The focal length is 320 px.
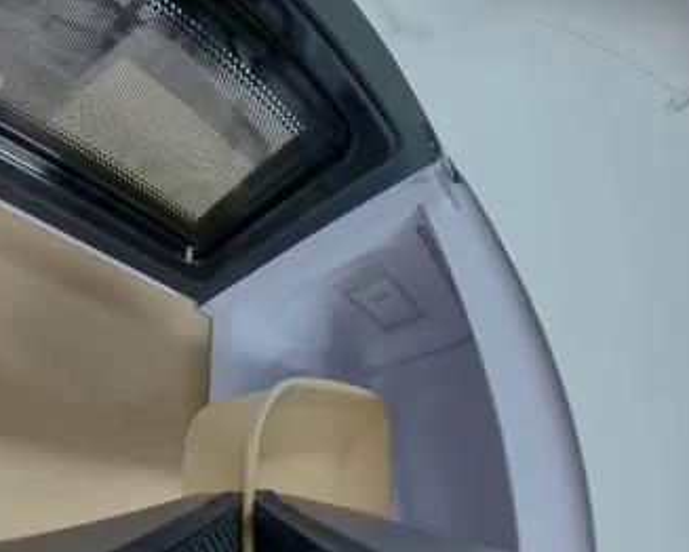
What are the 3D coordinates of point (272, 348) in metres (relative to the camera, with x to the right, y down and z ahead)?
(-0.067, 0.069, 0.293)

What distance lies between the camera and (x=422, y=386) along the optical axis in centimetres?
39.6

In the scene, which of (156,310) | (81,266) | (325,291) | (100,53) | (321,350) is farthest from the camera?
(321,350)

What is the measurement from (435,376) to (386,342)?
2.89 inches

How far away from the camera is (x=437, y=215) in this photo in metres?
0.199

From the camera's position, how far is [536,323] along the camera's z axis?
0.459 ft

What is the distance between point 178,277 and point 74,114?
0.478ft

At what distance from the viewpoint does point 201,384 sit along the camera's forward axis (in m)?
0.249

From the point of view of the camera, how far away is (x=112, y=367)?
7.22 inches

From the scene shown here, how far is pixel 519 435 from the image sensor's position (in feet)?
0.397

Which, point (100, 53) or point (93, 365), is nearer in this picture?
point (100, 53)

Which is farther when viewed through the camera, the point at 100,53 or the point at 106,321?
the point at 106,321

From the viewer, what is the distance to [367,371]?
0.424 m

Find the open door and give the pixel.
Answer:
(125,30)

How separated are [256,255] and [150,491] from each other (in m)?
0.197

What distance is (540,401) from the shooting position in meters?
0.123

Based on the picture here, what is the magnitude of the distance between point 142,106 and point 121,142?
0.028 metres

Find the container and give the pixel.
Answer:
(302, 439)

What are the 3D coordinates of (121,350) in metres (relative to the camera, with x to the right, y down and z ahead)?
(-0.167, 0.053, 0.195)
